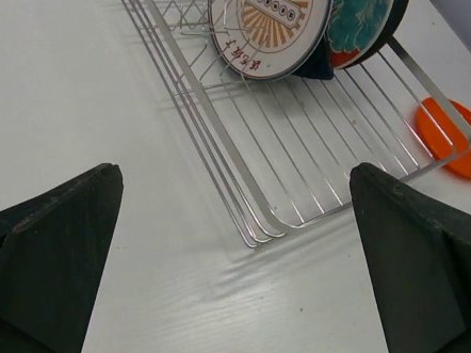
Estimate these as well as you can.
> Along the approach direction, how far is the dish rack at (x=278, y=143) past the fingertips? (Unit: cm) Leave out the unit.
22
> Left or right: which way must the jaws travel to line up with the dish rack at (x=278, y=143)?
right
